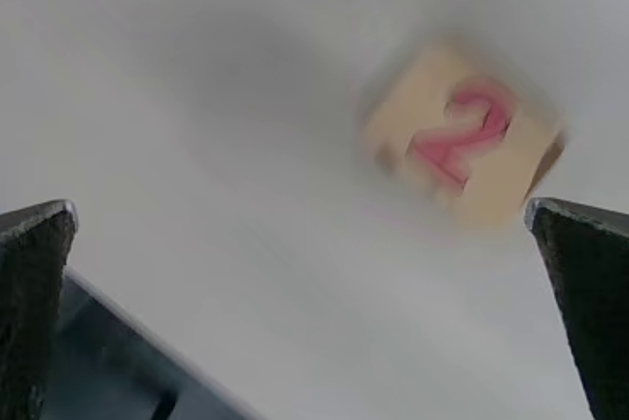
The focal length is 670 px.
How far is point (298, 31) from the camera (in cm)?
14.4
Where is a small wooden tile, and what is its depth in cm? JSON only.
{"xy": [451, 131], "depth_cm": 14.1}
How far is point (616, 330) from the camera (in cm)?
8.0
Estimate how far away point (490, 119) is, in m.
0.140
